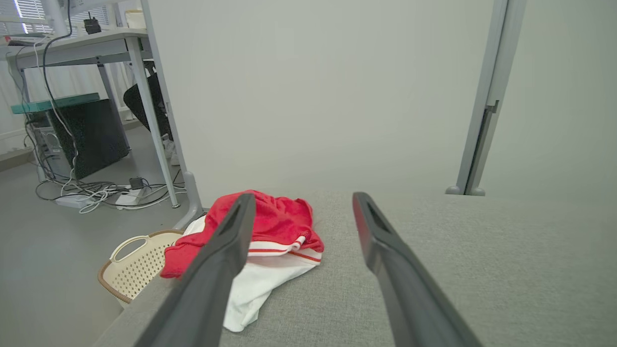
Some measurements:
1. For this image, determine the depth of the black computer tower seen at x=89, y=136.
a) 111 inches
b) 60 inches
b)
2. the depth at point x=264, y=52?
a) 65 inches
b) 29 inches
c) 19 inches
d) 44 inches
b)
3. Let me know whether point x=116, y=120 is farther from the camera than 50 inches.
a) No
b) Yes
b)
4. quick q: point x=418, y=113 under 10 inches from the cam?
a) Yes
b) No
b)
5. Estimate the camera's range to point x=494, y=285.
a) 10 inches
b) 18 inches
c) 33 inches
d) 60 inches
a)
